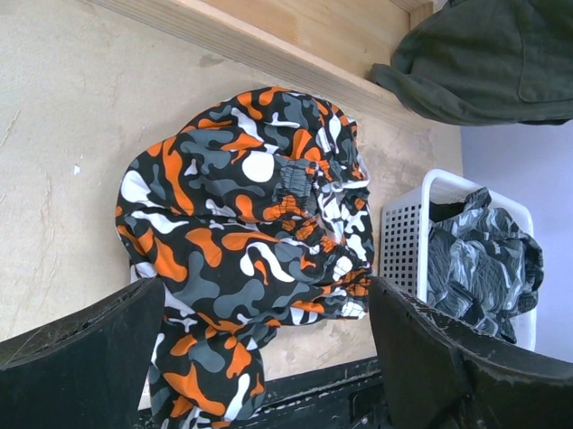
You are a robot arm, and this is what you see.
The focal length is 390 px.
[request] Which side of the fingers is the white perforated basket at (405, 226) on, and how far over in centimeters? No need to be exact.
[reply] right 18
